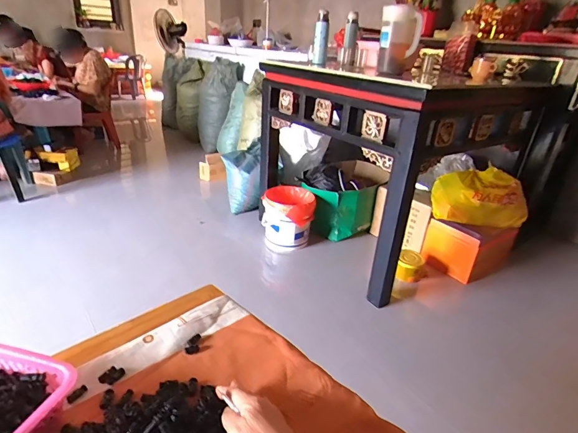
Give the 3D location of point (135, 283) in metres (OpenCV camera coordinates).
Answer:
(-0.772, 0.337, 1.827)

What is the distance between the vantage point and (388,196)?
1437 millimetres

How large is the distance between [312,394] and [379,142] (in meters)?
1.002

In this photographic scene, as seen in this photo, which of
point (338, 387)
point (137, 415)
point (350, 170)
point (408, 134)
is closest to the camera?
point (137, 415)

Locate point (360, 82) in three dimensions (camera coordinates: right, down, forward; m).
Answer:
(0.262, -0.490, 1.326)

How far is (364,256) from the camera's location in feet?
6.437

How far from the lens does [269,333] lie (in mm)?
665

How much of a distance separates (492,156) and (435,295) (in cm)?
83.6

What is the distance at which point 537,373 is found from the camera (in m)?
1.633

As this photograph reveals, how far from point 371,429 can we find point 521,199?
162.2 centimetres

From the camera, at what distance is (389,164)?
1.330 meters

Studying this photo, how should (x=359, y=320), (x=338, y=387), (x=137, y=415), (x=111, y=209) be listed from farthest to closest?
(x=111, y=209) → (x=359, y=320) → (x=338, y=387) → (x=137, y=415)

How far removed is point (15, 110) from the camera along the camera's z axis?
2279 mm

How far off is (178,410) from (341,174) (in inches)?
65.70

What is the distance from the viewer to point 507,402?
166.6cm

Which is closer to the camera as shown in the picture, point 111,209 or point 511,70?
point 511,70

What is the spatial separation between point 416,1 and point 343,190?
125.6 centimetres

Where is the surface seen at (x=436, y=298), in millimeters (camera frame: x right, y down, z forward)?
(749, 415, 1841)

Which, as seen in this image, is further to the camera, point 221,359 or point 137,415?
point 221,359

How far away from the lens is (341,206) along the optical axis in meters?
2.043

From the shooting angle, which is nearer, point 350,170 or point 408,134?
point 408,134

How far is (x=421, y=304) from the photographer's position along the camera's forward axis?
1.896 m

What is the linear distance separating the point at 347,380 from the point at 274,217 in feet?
2.780
